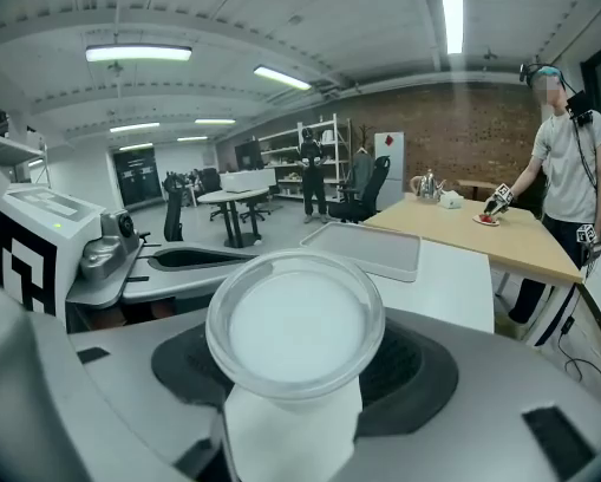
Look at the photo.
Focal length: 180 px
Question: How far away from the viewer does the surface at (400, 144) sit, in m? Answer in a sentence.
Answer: The camera sees the surface at (400, 144) at a depth of 2.52 m.

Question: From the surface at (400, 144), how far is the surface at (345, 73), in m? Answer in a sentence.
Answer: Taking depth into account, the surface at (400, 144) and the surface at (345, 73) are 1.89 m apart.

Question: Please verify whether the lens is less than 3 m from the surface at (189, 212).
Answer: no

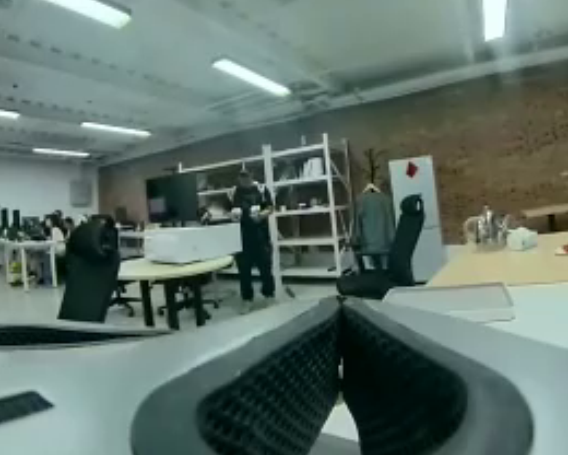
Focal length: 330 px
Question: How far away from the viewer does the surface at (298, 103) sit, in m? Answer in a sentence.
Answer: The camera sees the surface at (298, 103) at a depth of 4.54 m.

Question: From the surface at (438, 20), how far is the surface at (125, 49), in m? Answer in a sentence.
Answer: Taking depth into account, the surface at (438, 20) and the surface at (125, 49) are 3.38 m apart.

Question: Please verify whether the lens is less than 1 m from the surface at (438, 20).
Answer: no

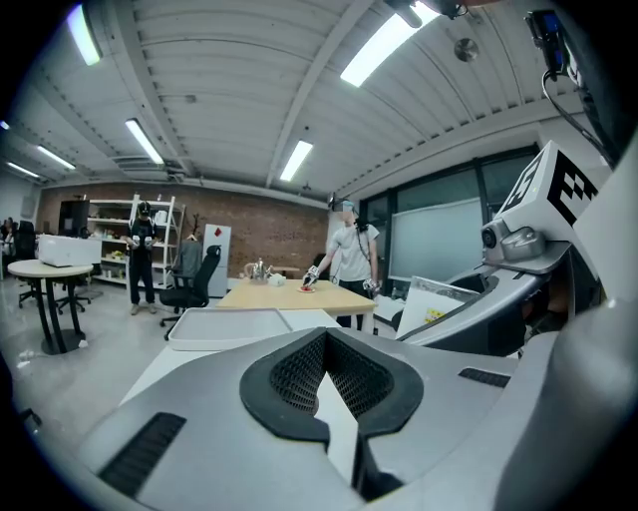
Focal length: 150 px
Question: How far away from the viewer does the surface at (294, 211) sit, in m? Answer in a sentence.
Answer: The camera sees the surface at (294, 211) at a depth of 4.04 m.

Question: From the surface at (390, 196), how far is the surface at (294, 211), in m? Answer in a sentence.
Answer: Taking depth into account, the surface at (390, 196) and the surface at (294, 211) are 2.48 m apart.

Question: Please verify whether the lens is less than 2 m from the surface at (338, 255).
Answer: no

